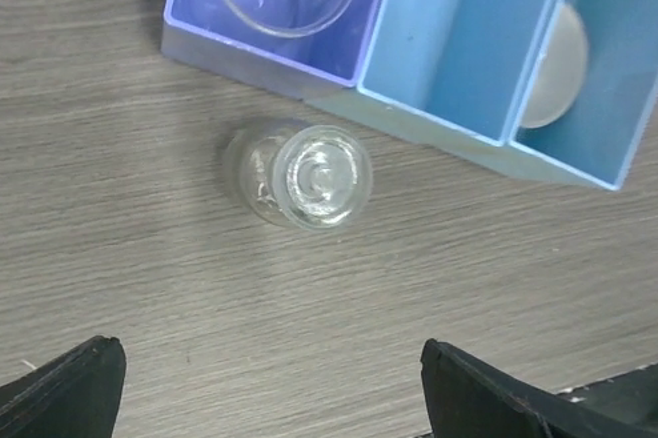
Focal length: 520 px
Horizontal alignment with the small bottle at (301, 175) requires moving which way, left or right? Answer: right
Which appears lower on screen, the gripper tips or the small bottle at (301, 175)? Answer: the gripper tips
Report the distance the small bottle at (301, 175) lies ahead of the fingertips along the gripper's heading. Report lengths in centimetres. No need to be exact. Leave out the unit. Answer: 7
